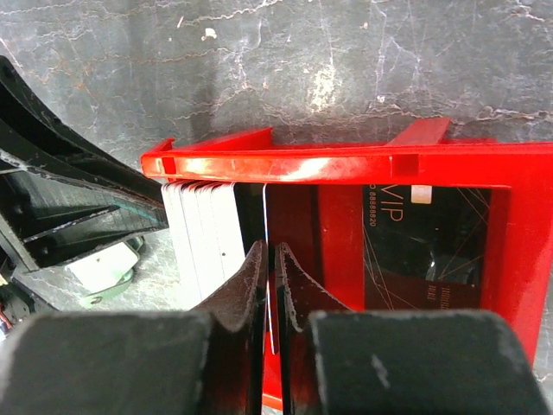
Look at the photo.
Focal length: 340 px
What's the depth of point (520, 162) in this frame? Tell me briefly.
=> 3.0 inches from the camera.
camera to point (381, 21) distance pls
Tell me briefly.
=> Estimated at 6.0 inches.
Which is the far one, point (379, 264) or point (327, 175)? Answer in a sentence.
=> That's point (379, 264).
